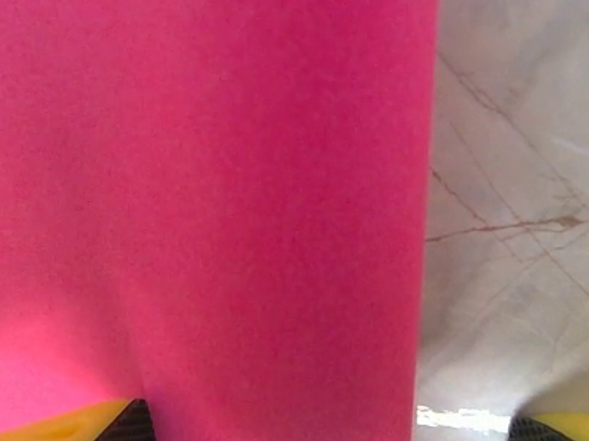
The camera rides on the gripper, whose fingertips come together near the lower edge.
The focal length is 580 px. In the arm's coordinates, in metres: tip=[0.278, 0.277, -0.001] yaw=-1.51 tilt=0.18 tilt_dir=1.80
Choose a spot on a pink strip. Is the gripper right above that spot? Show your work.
Pink strip: at (163, 149)
Where the gripper would land: (341, 427)
Offset right in the image ≈ -0.022 m
Offset up in the image ≈ 0.047 m
Image right, in the arm's axes = (cos(yaw), sin(yaw)) = (cos(-1.51), sin(-1.51)) = (0.061, -0.998)
Image up, in the arm's axes = (-sin(yaw), cos(yaw)) = (0.998, 0.061)
Move = offset right · image right + offset up · image up = -0.022 · (0.061, -0.998) + 0.047 · (0.998, 0.061) = (0.046, 0.025) m
Target = tip + move = (0.278, 0.277) + (0.046, 0.025) = (0.324, 0.302) m
Distance to move = √(0.046² + 0.025²) = 0.052 m
Lined up (within 0.02 m)? 0.052 ≥ 0.02, so no
